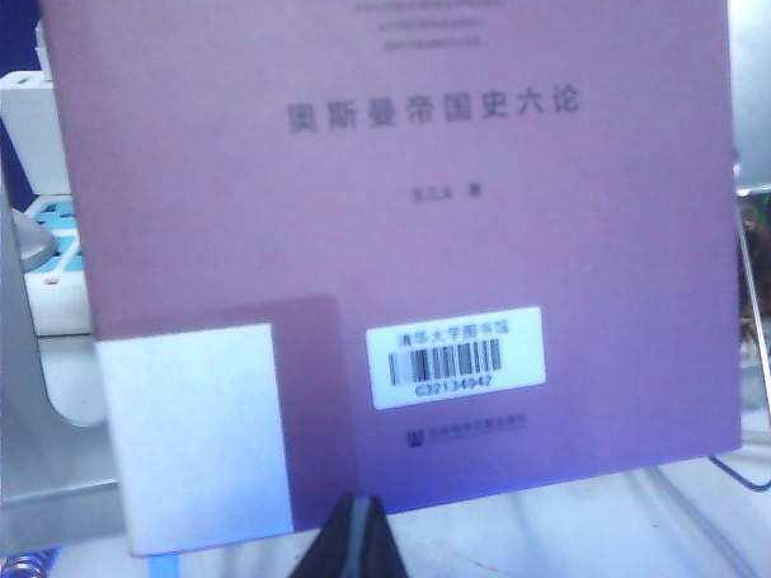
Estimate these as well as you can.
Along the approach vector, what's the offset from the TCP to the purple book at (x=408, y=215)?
4.9 centimeters in the pointing direction.
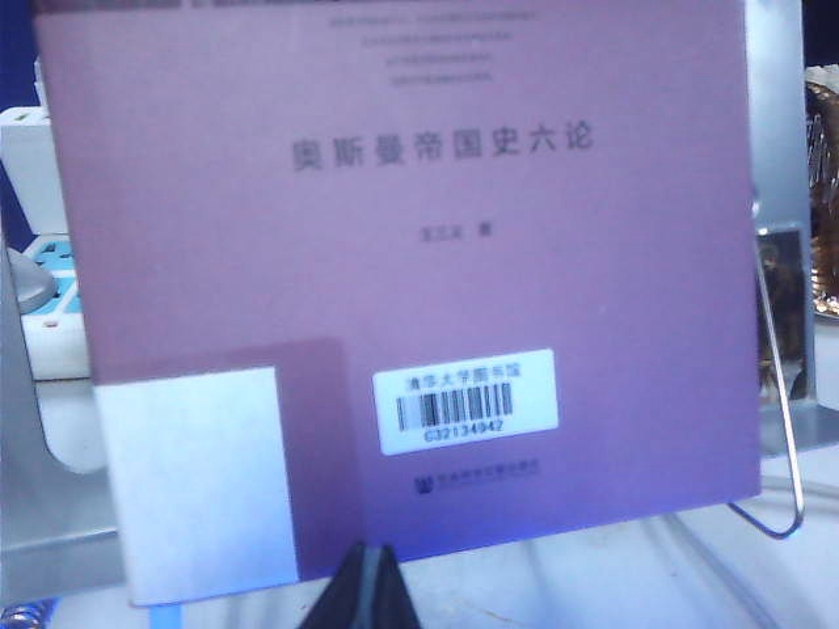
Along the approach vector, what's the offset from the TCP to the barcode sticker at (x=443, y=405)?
3.5 centimeters in the pointing direction.
